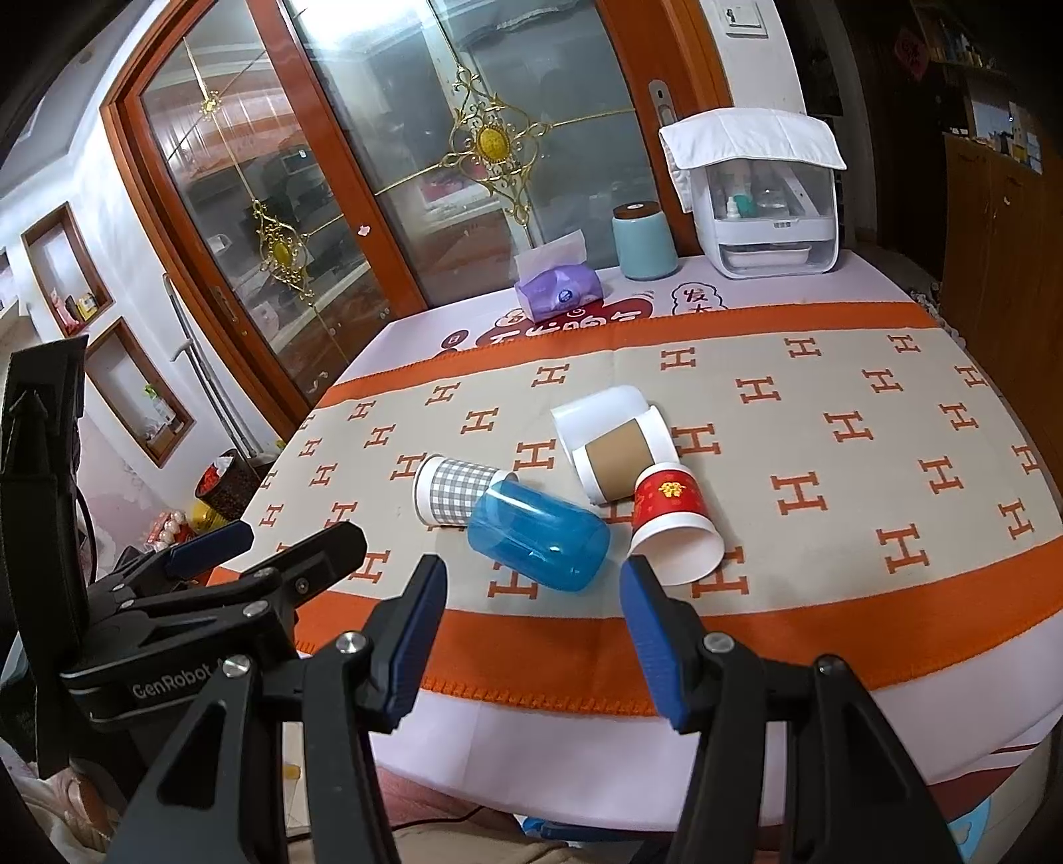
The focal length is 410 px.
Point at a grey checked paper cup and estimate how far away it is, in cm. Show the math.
Pixel: (456, 492)
Endpoints: (452, 527), (467, 462)
Size in the image = sqrt((467 - 452)^2 + (527 - 462)^2) = 67 px
Physical size ≈ 6.2 cm
Distance = focal length * physical size / size in the image = 410 * 6.2 / 67 = 37.9 cm
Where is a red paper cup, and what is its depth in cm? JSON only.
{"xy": [672, 526], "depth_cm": 25.2}
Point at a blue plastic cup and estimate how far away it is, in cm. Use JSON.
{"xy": [539, 536], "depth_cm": 30.3}
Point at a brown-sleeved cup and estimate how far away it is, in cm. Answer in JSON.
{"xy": [622, 459], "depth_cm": 33.0}
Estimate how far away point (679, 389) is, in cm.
44.3
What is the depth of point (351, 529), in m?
0.137
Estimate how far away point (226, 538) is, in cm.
17.2
